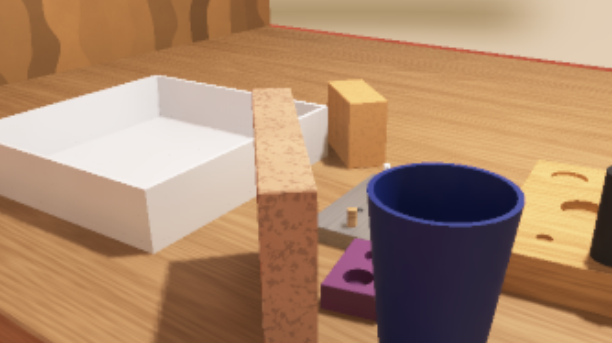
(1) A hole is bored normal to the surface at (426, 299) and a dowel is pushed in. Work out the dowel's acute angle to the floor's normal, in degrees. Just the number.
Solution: 84
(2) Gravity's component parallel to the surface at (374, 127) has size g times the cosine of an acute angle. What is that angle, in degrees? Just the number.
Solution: 0
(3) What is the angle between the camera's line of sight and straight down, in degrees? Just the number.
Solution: 68
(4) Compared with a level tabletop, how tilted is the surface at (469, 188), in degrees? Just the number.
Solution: 84
